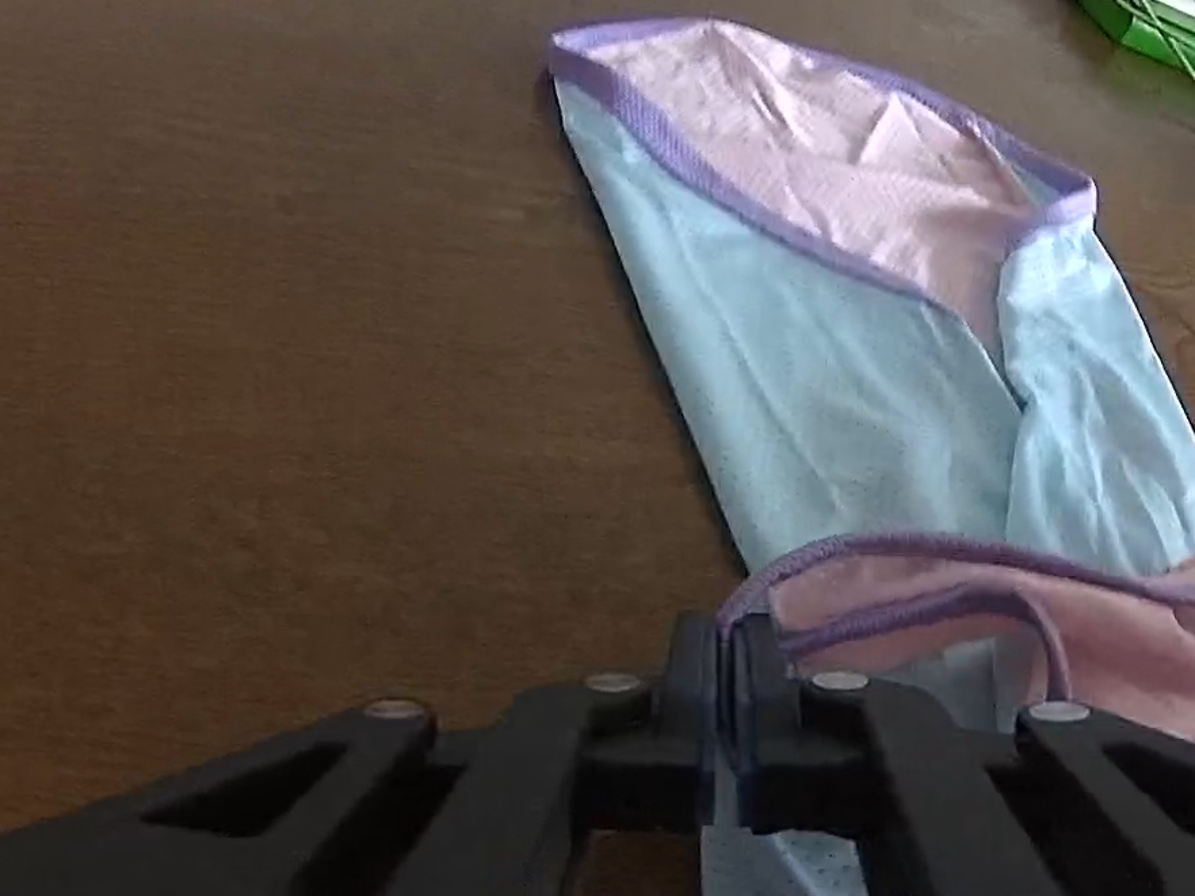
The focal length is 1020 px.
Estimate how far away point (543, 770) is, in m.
0.080
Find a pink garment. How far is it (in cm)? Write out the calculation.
Location: (831, 152)
Edge pixels: (634, 30), (1010, 251)
Span in the image = sqrt((1010 - 634)^2 + (251 - 30)^2) = 436 px
Actual span ≈ 16.2 cm
Depth = focal length * actual span / span in the image = 1020 * 16.2 / 436 = 37.9 cm
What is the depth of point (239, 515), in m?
0.180
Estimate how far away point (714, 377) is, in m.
0.252
